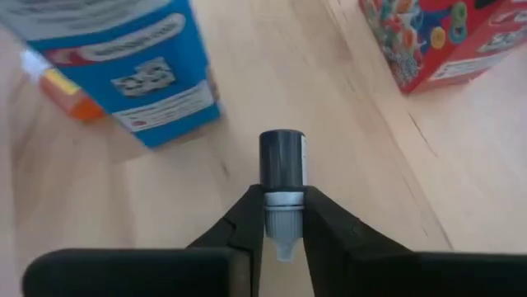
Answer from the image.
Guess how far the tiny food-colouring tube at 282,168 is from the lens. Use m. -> 0.10 metres
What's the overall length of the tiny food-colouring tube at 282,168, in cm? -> 5 centimetres
